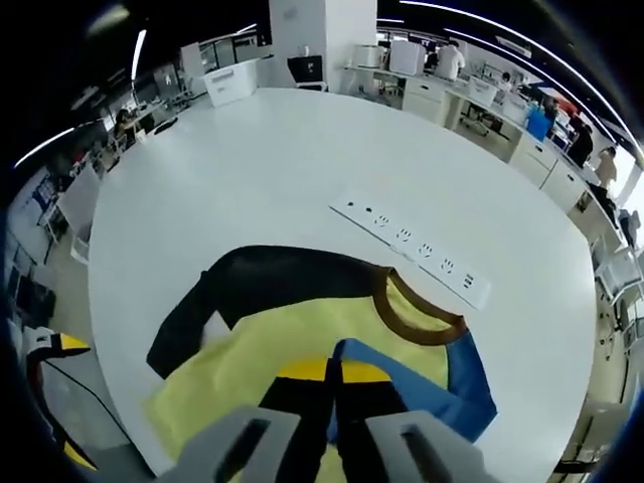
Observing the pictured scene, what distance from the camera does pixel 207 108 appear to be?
0.847 m

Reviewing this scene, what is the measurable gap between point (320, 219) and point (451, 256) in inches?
8.67

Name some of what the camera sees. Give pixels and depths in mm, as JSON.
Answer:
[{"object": "collar", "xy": [418, 312], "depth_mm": 250}, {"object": "white power strip", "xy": [418, 247], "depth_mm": 308}, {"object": "shirt", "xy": [272, 347], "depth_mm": 231}]

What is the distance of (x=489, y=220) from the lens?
13.47 inches

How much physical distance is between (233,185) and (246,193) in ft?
0.161

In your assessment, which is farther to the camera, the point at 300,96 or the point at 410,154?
the point at 300,96

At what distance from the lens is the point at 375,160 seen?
0.432 m

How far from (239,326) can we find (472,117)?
441.2 cm

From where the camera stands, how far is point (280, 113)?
62.5cm

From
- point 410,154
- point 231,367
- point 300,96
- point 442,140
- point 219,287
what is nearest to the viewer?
point 231,367

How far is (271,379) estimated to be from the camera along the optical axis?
0.210 meters

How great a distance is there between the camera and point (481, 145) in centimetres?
209.2

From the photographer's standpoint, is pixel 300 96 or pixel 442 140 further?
pixel 300 96

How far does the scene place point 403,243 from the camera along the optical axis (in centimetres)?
31.2

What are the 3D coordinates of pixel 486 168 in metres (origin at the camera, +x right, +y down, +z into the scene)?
(0.454, -0.262, 0.452)

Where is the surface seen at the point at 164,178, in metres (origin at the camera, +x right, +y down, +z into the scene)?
(-0.490, -0.236, 0.449)

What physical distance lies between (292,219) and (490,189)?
47.9cm

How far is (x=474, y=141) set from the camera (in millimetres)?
2134
